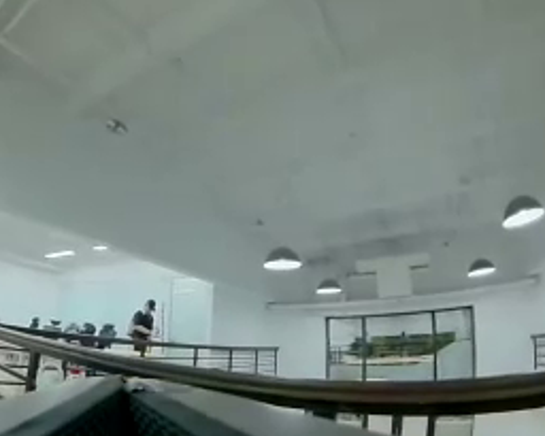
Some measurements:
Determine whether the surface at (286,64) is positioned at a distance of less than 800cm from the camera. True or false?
true
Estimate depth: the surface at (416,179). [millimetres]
About 5213mm.
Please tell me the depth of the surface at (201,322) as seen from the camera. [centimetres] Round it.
About 539cm from the camera.
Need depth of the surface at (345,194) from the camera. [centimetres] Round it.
Approximately 542cm.
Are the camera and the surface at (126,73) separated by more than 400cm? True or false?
false
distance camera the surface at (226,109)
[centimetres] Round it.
Around 367cm.
